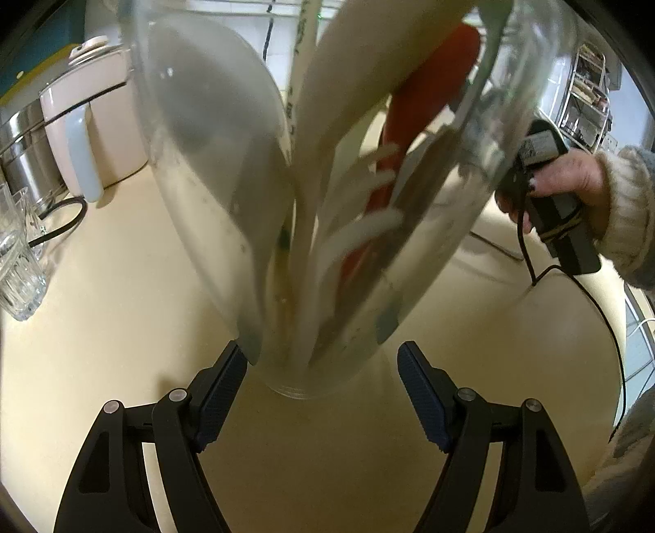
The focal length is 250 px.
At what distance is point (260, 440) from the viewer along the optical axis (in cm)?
9.9

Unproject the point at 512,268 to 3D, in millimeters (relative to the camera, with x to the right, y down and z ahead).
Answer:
(183, -7, 192)

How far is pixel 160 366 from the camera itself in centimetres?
11.3

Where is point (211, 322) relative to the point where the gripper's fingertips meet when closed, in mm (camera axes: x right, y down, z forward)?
(-64, -8, 5)

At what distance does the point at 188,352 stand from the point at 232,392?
5.1cm

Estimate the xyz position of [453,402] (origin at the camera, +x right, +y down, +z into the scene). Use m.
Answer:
(0.044, 0.042, 0.069)

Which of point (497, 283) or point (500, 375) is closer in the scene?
point (500, 375)

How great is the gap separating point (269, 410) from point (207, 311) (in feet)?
0.226

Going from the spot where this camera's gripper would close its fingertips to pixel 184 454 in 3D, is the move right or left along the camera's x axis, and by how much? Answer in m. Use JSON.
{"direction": "left", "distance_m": 0.035}

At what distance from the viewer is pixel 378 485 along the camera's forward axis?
86 mm

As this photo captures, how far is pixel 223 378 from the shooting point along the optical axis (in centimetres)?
8.1

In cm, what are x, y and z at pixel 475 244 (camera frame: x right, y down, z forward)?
(14.6, -3.1, 20.8)

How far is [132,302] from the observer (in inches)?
5.33

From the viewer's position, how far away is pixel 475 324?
0.150 metres

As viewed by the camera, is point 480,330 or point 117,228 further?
point 117,228

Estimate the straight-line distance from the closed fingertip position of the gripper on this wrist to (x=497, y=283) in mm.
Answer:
160

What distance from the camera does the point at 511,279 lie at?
0.600 ft

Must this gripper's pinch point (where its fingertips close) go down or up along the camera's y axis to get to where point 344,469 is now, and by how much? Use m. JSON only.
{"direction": "down", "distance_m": 0.055}

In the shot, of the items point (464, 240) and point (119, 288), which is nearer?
point (119, 288)

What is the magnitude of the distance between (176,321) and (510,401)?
0.215 meters

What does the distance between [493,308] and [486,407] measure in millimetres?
126

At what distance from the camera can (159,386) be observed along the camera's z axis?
0.344 ft

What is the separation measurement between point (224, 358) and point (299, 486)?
0.227 feet

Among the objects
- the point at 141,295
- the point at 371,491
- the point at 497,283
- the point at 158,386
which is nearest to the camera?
the point at 371,491

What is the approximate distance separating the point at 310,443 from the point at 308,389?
0.091ft

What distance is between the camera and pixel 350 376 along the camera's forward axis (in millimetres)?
123

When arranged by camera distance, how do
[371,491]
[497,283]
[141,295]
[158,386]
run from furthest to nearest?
[497,283], [141,295], [158,386], [371,491]
